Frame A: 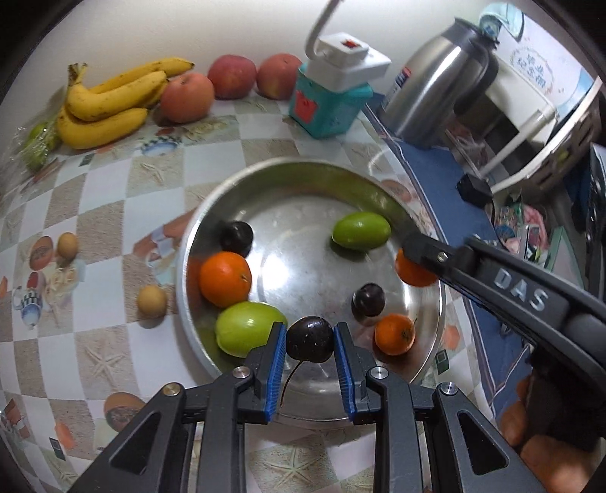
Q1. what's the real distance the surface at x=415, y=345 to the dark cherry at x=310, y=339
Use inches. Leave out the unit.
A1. 5.2

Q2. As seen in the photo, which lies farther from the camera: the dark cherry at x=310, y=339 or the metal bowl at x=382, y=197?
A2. metal bowl

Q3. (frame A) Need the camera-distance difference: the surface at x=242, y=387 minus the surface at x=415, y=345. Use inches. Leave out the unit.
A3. -4.8

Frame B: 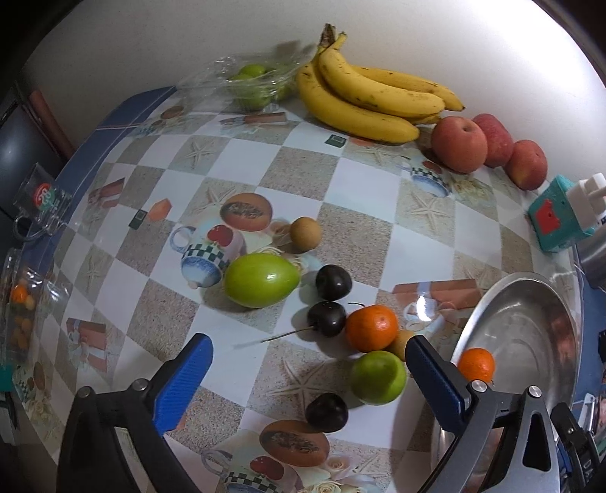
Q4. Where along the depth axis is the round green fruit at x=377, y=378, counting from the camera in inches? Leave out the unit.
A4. 4.4

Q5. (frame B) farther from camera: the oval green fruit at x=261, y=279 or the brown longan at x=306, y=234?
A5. brown longan

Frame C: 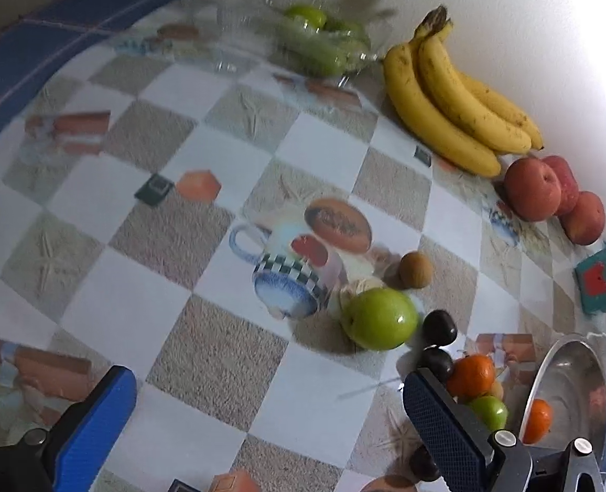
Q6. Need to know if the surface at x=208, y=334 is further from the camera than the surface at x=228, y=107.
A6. no

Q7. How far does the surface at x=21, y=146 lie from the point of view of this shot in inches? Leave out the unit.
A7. 7.4

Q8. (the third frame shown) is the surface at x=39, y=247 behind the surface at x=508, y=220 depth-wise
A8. no

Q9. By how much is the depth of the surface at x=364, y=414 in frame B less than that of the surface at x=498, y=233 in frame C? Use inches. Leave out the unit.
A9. 5.6

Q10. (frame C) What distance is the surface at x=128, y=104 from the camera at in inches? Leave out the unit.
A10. 9.0

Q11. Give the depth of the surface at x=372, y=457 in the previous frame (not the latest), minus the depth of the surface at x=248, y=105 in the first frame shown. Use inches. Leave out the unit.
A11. -5.5

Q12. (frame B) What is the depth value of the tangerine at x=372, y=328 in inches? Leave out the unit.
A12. 5.4

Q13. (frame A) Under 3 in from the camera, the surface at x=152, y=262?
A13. no

